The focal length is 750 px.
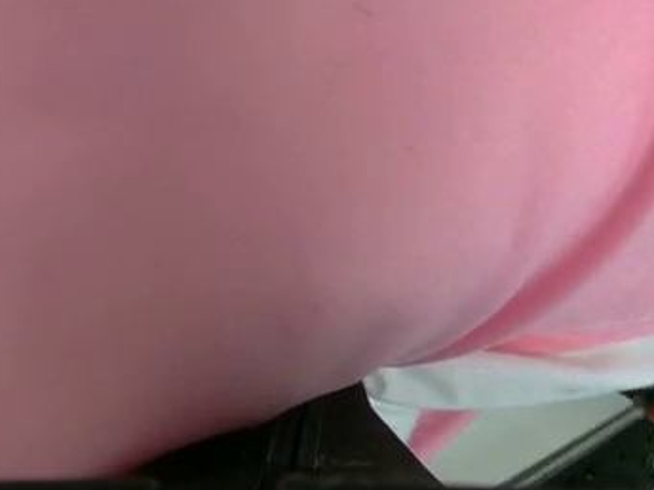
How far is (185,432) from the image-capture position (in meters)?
0.101

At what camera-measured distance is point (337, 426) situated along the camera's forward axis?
3.84 inches

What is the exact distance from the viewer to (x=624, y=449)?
61.6 centimetres

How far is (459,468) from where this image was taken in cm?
52.7

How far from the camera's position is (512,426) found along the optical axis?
1.820 ft

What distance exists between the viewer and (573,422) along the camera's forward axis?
595 millimetres

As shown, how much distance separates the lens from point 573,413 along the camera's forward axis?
594 mm

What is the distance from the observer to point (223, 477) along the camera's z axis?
0.080 m
